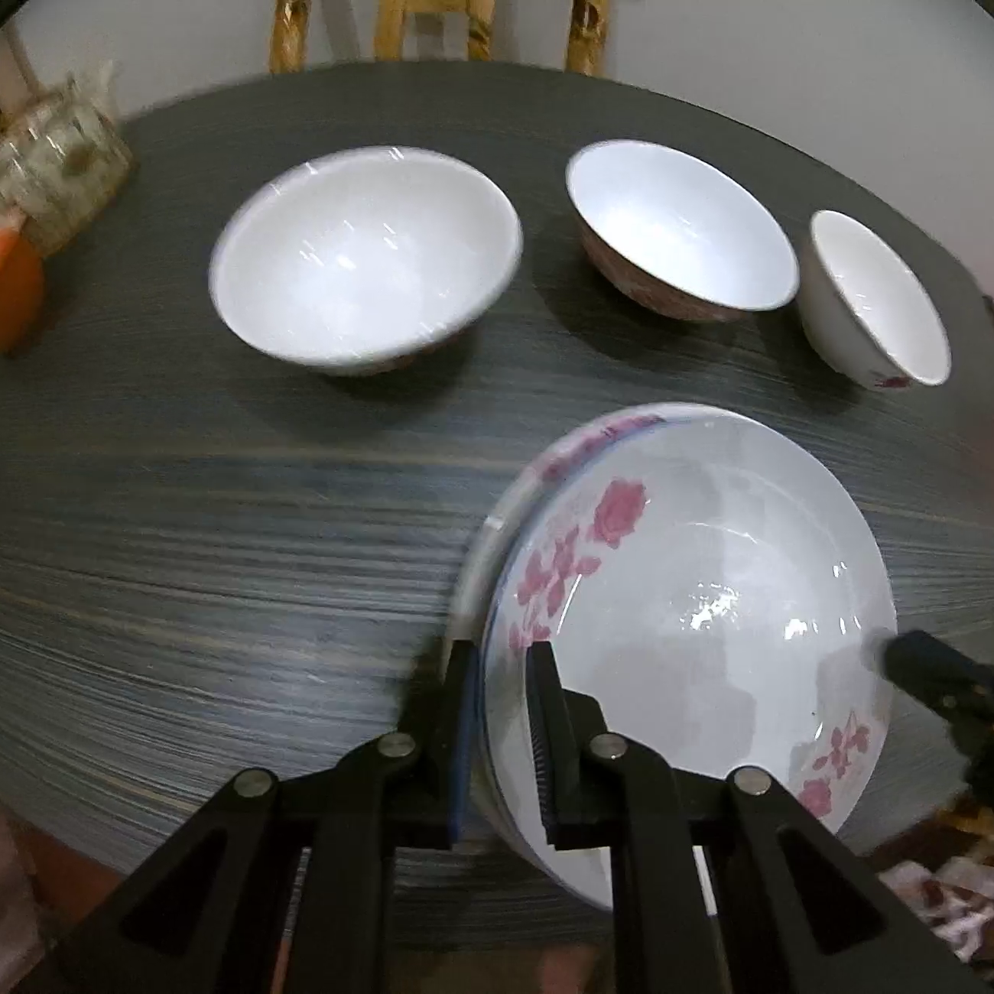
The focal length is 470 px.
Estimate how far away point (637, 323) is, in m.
0.205
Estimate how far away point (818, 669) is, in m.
0.159
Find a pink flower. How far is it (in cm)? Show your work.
Pixel: (620, 508)
Endpoints: (603, 543), (632, 482)
Span in pixels = sqrt((632 - 603)^2 + (543 - 482)^2) = 68 px
Real span: about 2.1 cm
Depth = focal length * real span / span in pixels = 470 * 2.1 / 68 = 14.5 cm
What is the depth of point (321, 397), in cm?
18.1
